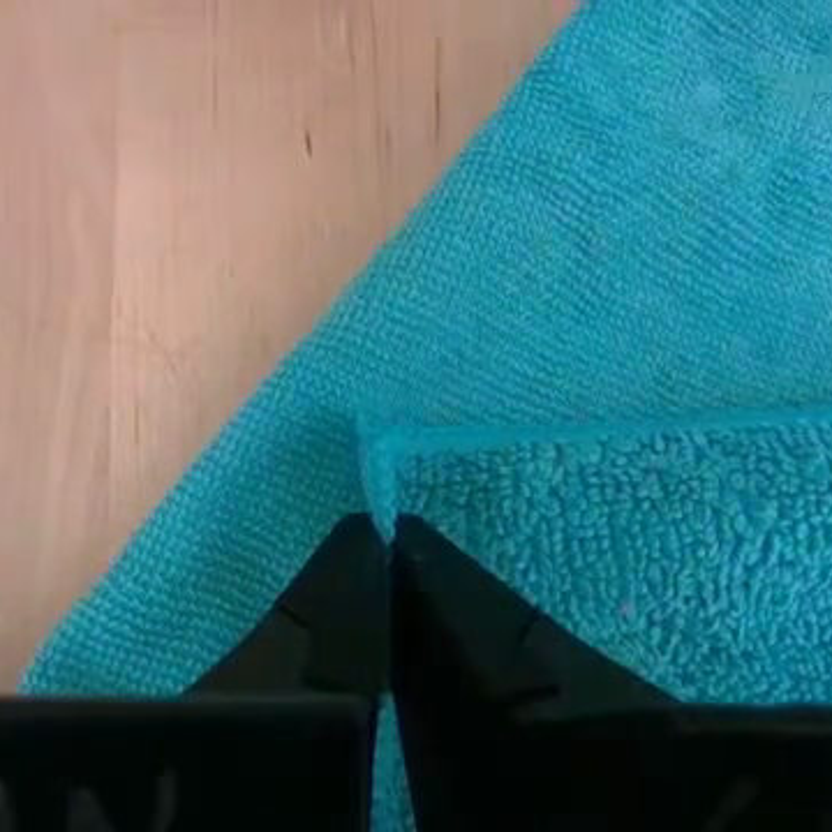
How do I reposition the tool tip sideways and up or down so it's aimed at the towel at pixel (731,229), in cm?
In the plane at right angles to the fingers, the tool must move to align with the towel at pixel (731,229) by 6.0 centimeters right and 4.3 centimeters up.
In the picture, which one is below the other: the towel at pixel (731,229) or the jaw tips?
The jaw tips appear below the towel at pixel (731,229) in the picture.
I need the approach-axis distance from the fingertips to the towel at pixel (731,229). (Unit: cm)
The approach depth from the fingertips to the towel at pixel (731,229) is about 3.3 centimeters.
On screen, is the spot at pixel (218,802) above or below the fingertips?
In the photo, the spot at pixel (218,802) is below the fingertips.
